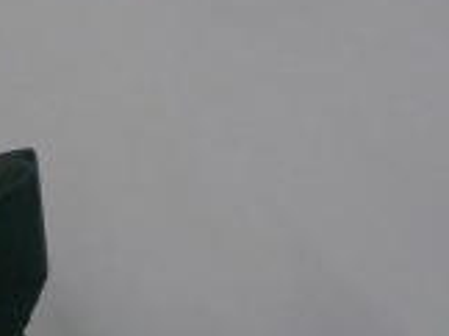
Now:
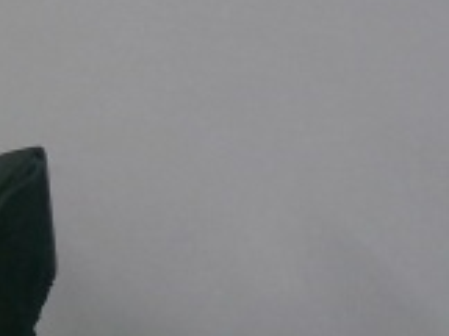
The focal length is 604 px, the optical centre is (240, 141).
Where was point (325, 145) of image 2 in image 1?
[323, 167]
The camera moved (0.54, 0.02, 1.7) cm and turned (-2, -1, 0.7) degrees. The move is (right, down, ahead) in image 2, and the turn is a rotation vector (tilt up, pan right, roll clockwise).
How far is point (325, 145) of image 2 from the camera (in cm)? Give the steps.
In image 1: (323, 167)
Lens distortion: small
With the camera's turn undone = (323, 167) rotated by (2, 1, -0.7) degrees = (334, 145)
Parallax in x = 334 - 325 = 9 px, too small to triangulate
Depth ≈ 19.3 cm
